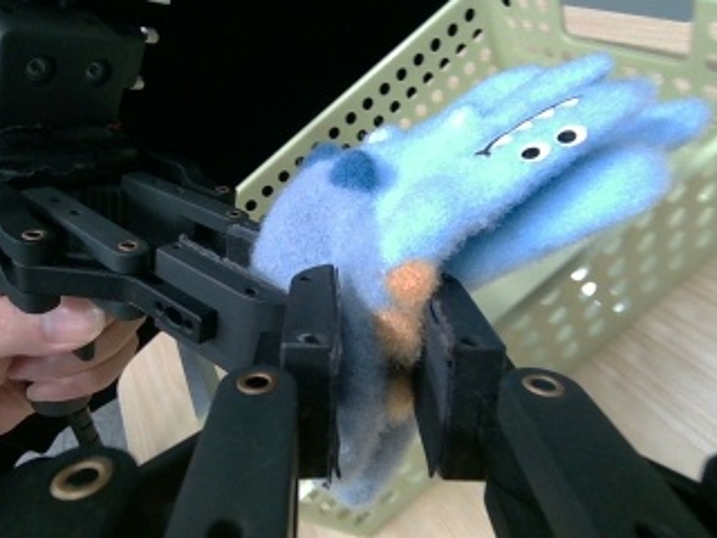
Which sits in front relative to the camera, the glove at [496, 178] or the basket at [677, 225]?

The glove

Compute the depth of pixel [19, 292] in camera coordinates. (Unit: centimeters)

About 12.1 cm

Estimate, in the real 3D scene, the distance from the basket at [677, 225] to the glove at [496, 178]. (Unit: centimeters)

About 15.3 cm

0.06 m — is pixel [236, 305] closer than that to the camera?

No

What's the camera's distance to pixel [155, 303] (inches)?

About 4.8 in

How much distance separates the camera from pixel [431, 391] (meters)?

About 0.083 m

